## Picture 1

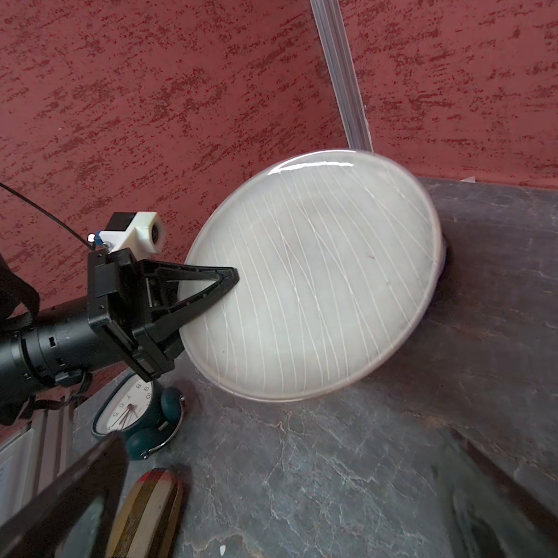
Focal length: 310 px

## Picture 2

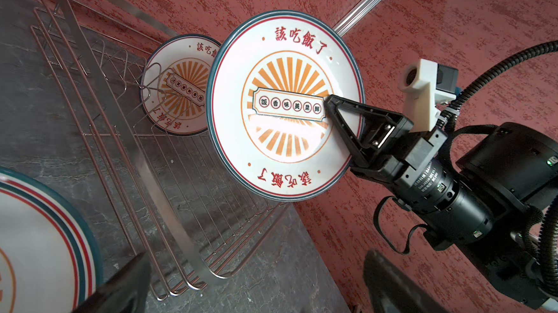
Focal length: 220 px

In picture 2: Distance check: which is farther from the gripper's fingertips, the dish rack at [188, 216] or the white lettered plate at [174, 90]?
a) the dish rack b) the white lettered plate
b) the white lettered plate
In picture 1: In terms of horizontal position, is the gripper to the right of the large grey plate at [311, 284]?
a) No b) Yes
a) No
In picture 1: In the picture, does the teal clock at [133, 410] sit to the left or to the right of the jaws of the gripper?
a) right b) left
b) left
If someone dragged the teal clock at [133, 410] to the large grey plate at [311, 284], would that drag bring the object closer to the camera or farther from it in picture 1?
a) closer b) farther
a) closer
